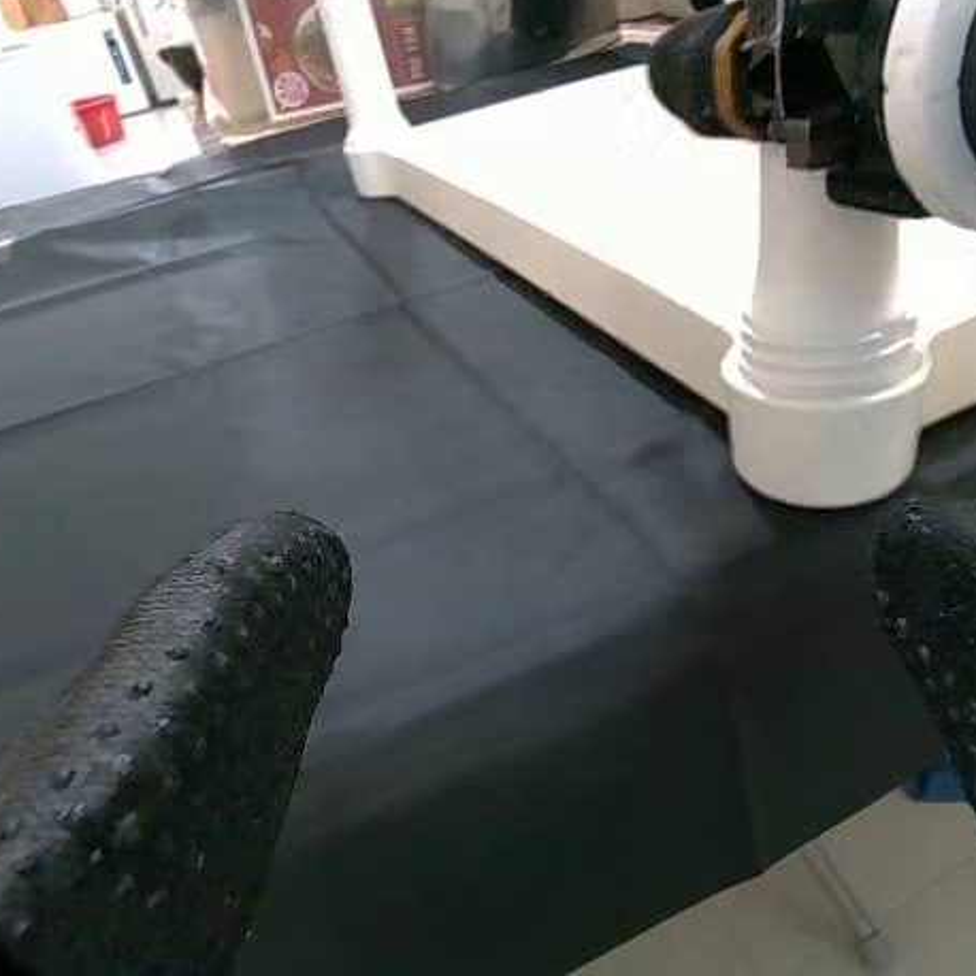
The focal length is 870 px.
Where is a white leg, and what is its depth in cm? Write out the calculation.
Pixel: (825, 369)
Opposite edges: (747, 319), (921, 346)
Size in the image = sqrt((921 - 747)^2 + (346 - 319)^2) = 176 px
Actual size: about 4.3 cm
Depth = focal length * actual size / size in the image = 870 * 4.3 / 176 = 21.3 cm
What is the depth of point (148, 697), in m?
0.063
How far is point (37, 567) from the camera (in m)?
0.277
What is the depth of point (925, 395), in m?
0.241
